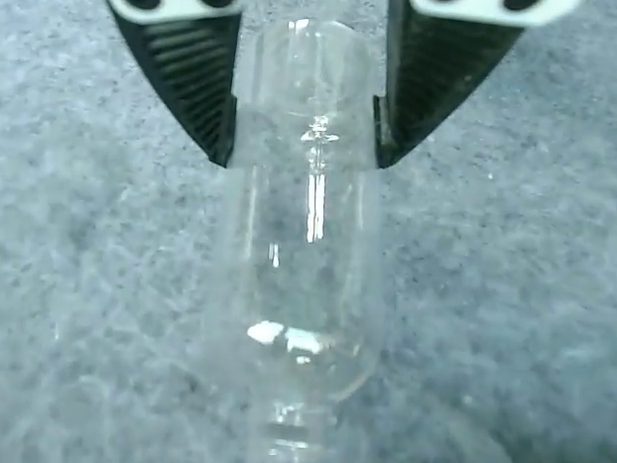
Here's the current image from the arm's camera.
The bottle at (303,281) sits 120 millimetres from the camera.
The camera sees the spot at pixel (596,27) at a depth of 186 millimetres.
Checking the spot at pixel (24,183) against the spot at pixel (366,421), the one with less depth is the spot at pixel (366,421).
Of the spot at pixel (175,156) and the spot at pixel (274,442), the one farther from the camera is the spot at pixel (175,156).
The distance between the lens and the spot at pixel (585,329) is 129 millimetres.
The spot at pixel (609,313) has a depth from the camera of 131 millimetres.
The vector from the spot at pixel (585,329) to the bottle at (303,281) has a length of 81 millimetres.
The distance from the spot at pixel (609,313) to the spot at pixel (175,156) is 139 millimetres.
